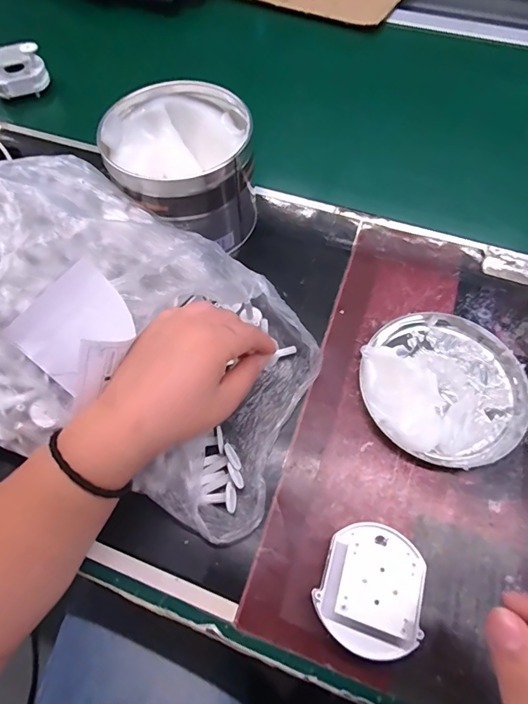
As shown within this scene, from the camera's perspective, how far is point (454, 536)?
293 millimetres

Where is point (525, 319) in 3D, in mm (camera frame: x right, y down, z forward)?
(232, -29, 373)

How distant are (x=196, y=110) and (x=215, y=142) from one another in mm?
32

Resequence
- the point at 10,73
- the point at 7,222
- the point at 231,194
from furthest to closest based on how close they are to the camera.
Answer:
the point at 10,73 > the point at 231,194 > the point at 7,222

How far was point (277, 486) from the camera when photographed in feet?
1.011

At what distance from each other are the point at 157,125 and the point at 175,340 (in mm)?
252

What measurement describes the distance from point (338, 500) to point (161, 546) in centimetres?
12.9

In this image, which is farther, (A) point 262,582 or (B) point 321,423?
(B) point 321,423

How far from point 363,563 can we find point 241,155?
0.306 meters

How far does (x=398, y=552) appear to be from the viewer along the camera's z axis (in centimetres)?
25.3

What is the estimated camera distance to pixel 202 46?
63.7cm

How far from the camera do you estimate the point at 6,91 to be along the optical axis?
507mm

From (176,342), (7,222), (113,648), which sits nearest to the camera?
(176,342)

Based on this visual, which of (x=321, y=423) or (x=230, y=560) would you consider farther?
(x=321, y=423)

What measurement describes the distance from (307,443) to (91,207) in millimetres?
250

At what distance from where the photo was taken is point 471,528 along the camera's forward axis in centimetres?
29.5

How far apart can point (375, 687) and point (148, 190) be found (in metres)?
0.378

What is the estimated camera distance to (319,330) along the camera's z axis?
1.206 ft

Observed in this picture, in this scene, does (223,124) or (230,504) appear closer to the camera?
(230,504)

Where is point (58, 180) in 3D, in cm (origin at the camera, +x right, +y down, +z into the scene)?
(-16.0, -13.3, 32.0)

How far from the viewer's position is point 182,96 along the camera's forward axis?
0.377 metres

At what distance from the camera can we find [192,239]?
0.315 metres

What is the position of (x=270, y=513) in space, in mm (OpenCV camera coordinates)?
(4, 115, 300)
